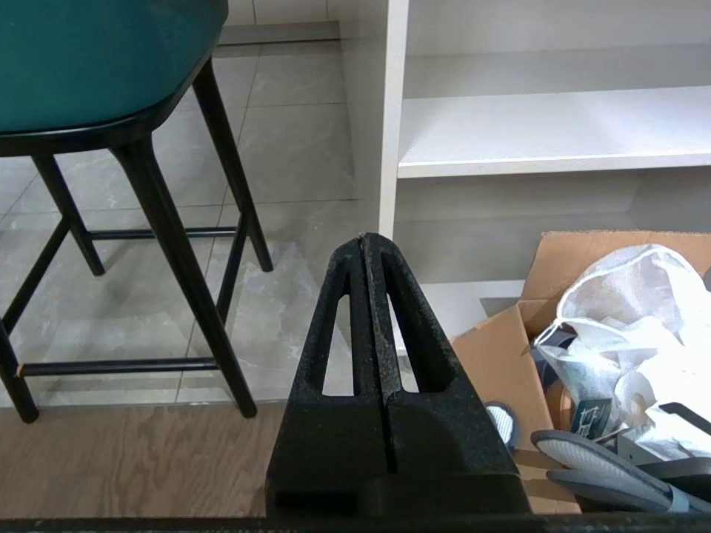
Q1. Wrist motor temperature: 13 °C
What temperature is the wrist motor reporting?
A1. 13 °C

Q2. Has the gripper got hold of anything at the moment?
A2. No, it looks closed and empty.

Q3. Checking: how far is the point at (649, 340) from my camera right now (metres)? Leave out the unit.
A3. 0.588

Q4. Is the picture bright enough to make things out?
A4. Yes, it's evenly and brightly lit.

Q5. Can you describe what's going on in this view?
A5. A black gripper points out over a floor that is part wood-look and part grey tile. On the left is a teal seat on black legs, and on the right are white shelves with an open cardboard box in front. The box holds a white mesh-like bag, grey slippers and other odds and ends.

